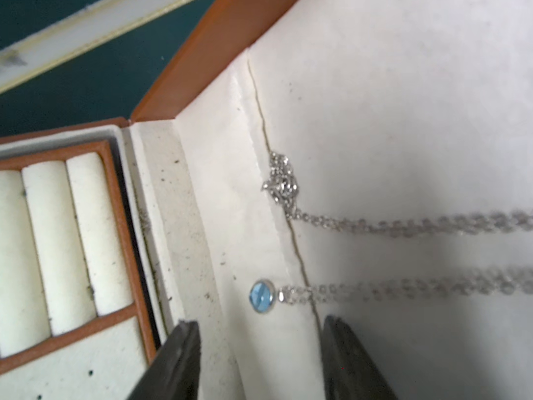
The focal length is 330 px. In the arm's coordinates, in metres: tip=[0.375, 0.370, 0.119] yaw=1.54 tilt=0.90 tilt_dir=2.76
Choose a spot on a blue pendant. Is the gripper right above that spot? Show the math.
Blue pendant: pixel (261, 295)
Going straight down, the gripper lands at: (213, 325)
Gap right in the image ≈ 0.007 m
Gap up in the image ≈ 0.012 m
Image right, in the arm's axes = (cos(yaw), sin(yaw)) = (cos(1.54), sin(1.54)) = (0.031, 1.000)
Image up, in the arm's axes = (-sin(yaw), cos(yaw)) = (-1.000, 0.031)
Move = gap right * image right + gap up * image up = 0.007 * (0.031, 1.000) + 0.012 * (-1.000, 0.031) = (-0.012, 0.007) m
New position = tip + move = (0.375, 0.370) + (-0.012, 0.007) = (0.363, 0.377) m
Length of the move = sqrt((-0.012)^2 + 0.007^2) = 0.014 m
Lined up (within 0.02 m)? 0.014 < 0.02, so yes
